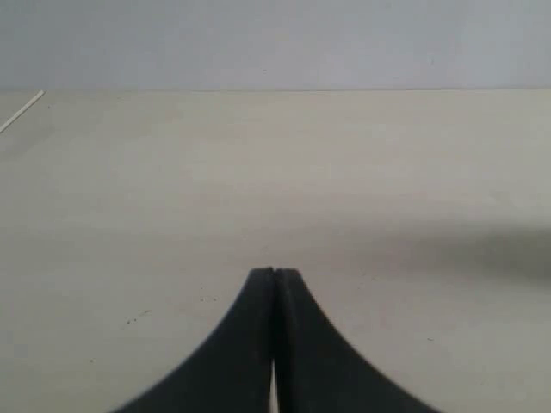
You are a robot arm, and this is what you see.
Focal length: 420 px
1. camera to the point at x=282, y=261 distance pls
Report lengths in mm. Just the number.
367
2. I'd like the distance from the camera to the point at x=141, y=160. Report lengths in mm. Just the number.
506
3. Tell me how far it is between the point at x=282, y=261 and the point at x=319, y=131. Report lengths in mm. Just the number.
242
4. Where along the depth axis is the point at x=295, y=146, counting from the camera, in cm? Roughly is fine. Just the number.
53
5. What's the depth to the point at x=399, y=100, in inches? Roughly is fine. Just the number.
25
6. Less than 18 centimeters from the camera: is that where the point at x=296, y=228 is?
no
